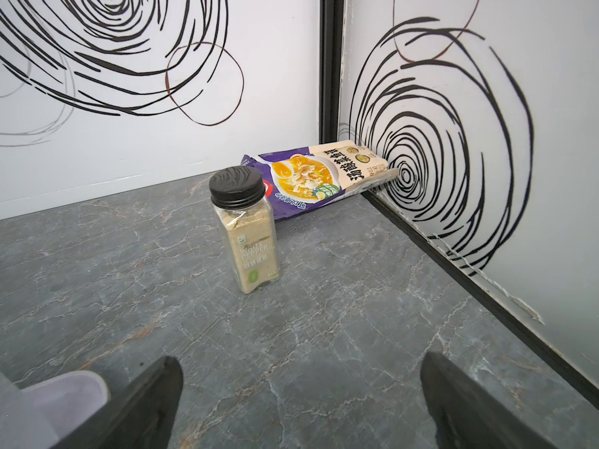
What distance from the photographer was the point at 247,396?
0.590ft

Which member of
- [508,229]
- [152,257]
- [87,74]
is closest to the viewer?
[508,229]

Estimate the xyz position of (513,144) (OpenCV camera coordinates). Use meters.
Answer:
(0.194, -0.067, 0.227)

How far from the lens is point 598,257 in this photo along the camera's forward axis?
0.192 metres

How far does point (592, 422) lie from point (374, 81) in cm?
39.5

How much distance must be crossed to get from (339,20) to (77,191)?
0.511 meters

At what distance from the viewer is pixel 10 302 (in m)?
0.252

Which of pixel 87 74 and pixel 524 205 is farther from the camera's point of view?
pixel 87 74

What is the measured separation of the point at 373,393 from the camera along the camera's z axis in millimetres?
177

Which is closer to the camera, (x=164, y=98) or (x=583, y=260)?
(x=583, y=260)

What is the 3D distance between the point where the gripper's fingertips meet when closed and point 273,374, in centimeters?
11.2

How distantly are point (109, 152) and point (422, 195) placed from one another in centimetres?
49.2

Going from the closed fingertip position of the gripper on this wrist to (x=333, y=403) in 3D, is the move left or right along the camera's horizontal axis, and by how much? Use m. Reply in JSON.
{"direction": "right", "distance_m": 0.025}

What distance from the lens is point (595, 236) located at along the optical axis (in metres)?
0.191

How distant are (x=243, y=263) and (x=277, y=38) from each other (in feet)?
1.242

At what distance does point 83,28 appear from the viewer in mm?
335

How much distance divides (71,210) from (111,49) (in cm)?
22.6

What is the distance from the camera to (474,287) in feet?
0.944

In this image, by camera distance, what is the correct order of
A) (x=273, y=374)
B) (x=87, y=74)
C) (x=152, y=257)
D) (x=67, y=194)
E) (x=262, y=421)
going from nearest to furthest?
1. (x=262, y=421)
2. (x=273, y=374)
3. (x=152, y=257)
4. (x=87, y=74)
5. (x=67, y=194)

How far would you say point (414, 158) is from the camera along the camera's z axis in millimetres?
343

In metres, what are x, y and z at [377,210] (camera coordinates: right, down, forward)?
(0.104, -0.018, 0.337)

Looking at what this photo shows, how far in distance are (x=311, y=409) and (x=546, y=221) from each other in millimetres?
243

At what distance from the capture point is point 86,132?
390 mm

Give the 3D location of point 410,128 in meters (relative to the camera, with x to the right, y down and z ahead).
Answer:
(0.148, -0.120, 0.335)

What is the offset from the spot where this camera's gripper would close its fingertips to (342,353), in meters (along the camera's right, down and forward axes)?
(0.035, 0.045, 0.104)

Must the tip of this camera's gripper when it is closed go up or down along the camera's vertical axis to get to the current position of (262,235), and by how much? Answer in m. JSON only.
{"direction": "up", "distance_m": 0.041}

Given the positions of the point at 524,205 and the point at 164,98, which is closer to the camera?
the point at 524,205
